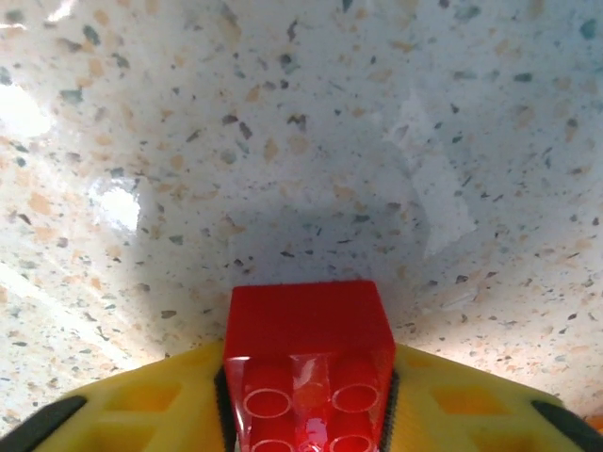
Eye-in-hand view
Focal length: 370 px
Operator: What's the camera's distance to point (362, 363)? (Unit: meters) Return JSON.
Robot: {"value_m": 0.067}
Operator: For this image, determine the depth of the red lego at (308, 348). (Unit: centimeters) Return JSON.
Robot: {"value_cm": 6.7}
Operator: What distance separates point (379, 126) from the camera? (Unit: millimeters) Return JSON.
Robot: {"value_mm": 65}
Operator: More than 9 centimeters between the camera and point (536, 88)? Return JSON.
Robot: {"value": false}
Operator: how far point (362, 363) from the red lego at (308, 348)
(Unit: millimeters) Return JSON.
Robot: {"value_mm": 10}
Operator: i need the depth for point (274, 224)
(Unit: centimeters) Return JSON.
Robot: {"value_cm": 7.3}
